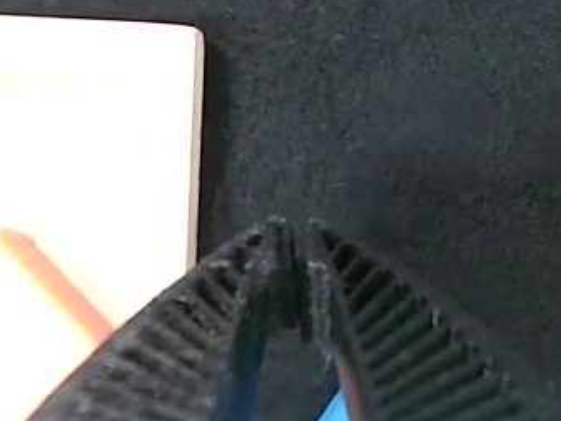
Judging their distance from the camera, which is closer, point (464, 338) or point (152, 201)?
point (464, 338)

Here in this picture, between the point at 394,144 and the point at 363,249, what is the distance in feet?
0.11

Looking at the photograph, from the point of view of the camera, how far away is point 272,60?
14.8 cm

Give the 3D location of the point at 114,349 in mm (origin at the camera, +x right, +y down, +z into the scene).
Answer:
(-21, 18, 102)

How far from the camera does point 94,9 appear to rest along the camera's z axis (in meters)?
0.15

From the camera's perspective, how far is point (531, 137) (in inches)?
5.70

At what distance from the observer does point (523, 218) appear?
0.478 ft

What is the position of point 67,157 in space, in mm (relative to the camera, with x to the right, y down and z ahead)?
(-41, -10, 152)

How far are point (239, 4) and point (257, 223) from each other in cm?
4.3

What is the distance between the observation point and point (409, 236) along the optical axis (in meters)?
0.15

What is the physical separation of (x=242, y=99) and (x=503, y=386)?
0.08 m

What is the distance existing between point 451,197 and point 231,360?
0.211 ft

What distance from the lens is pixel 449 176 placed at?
146 millimetres

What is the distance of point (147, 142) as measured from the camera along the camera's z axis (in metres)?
0.15

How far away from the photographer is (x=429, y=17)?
14.5 centimetres

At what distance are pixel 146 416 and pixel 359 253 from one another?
42 mm

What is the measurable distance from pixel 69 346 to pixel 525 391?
0.09 metres

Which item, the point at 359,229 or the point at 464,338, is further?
the point at 359,229

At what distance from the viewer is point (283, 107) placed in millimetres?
148

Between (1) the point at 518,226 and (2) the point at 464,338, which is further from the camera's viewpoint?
(1) the point at 518,226

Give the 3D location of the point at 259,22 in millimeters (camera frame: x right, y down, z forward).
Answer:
(-4, -37, 148)
